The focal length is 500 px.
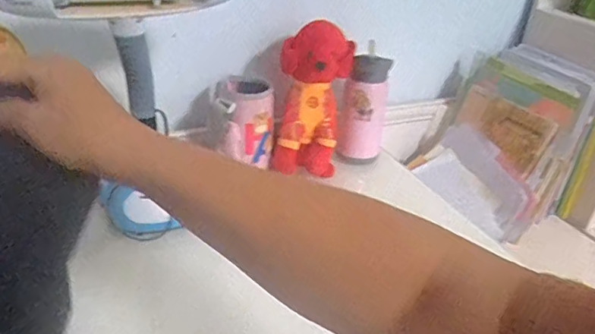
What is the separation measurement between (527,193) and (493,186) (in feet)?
0.19

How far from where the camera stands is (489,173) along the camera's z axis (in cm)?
91.2

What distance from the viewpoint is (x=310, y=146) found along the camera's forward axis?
2.706ft

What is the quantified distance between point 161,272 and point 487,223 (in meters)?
0.58

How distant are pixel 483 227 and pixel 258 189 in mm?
672

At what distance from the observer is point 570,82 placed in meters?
0.89

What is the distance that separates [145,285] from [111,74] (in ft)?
1.18

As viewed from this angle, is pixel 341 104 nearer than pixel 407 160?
Yes

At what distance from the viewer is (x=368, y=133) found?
2.884ft

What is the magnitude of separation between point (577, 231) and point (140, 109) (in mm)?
847

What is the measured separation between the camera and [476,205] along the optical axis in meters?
0.90

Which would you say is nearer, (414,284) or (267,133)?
(414,284)

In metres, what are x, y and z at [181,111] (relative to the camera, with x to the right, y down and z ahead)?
(-0.197, -0.094, 0.844)

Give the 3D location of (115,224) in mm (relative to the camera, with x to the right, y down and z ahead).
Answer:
(-244, 77, 664)

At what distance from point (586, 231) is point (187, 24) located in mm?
844

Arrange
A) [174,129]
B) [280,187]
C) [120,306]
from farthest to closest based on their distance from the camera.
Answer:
[174,129] → [120,306] → [280,187]

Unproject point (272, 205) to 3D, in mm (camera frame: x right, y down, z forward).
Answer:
(-17, 26, 333)

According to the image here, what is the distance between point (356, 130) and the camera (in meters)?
0.87

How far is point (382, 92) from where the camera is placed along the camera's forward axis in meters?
0.82

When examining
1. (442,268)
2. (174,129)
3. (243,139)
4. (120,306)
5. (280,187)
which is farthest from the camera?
(174,129)

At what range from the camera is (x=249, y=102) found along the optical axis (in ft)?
2.44

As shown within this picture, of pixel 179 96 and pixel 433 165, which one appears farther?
pixel 433 165

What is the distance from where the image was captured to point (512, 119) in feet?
3.03
